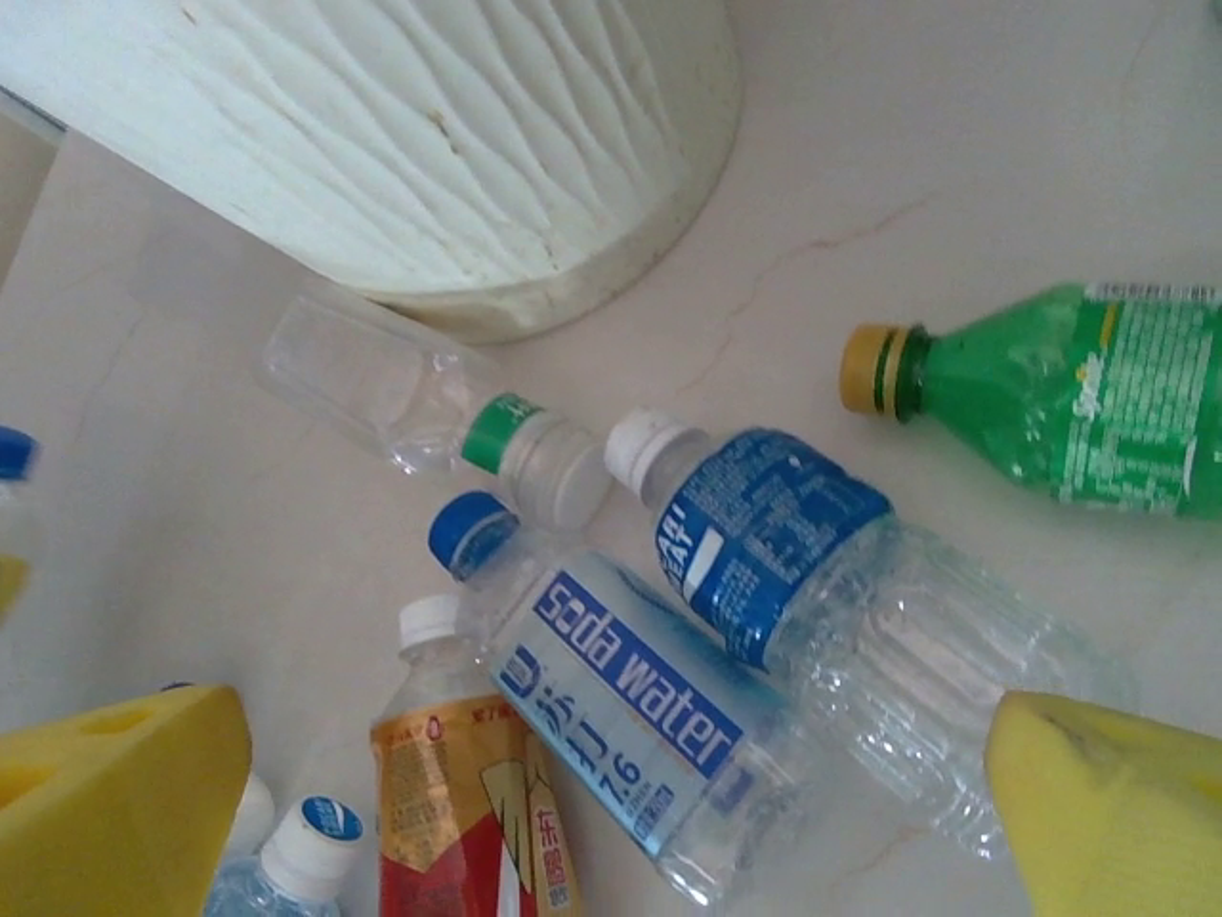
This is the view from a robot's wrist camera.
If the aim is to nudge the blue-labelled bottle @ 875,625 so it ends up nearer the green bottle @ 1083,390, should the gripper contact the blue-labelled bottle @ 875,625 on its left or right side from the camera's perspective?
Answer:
Left
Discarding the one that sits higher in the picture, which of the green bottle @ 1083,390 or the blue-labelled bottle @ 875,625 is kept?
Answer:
The blue-labelled bottle
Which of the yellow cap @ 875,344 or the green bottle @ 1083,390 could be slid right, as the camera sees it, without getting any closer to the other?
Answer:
The green bottle
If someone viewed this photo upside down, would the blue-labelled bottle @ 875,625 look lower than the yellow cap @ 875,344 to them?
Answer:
No
